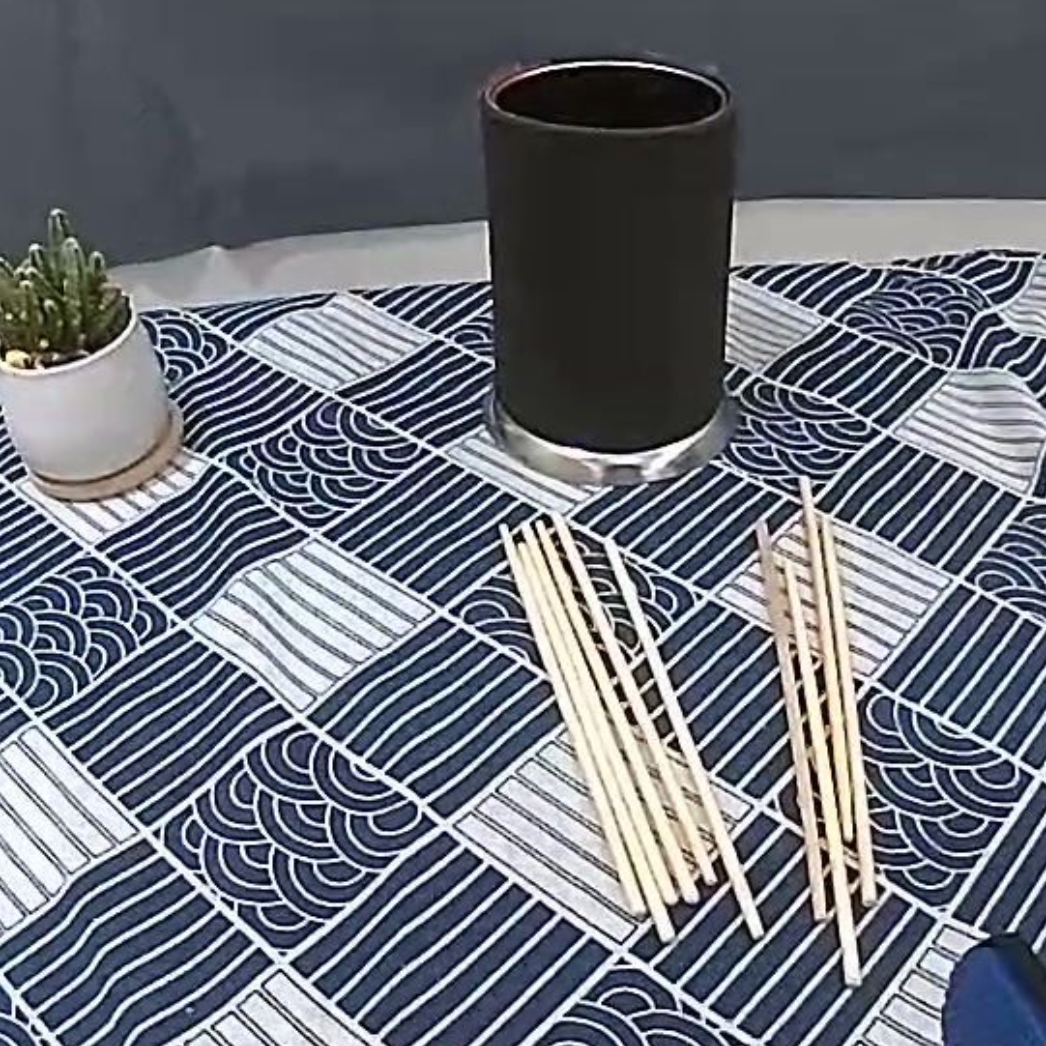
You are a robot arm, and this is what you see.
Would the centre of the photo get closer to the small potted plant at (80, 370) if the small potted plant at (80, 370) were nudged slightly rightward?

Yes

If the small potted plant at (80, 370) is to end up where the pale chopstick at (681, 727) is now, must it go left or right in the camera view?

Right

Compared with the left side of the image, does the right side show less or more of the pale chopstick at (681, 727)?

More

